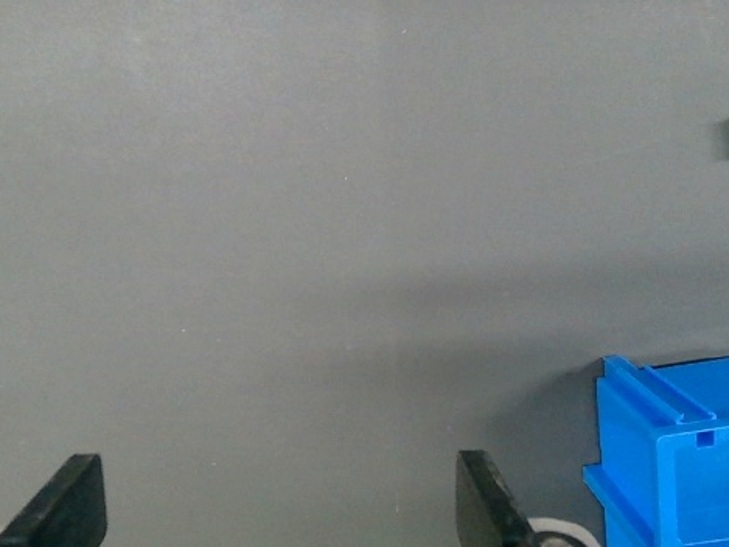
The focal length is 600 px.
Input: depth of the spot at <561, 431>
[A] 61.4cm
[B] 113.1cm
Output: A
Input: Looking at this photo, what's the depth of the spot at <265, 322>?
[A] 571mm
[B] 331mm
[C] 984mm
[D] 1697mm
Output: A
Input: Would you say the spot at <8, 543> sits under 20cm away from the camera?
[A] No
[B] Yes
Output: B
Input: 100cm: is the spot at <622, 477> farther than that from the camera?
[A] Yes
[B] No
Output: B
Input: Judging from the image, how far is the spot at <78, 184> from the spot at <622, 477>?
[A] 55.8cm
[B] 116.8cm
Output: A
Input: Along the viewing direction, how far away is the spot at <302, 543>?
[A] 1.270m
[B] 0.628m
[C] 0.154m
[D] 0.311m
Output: B
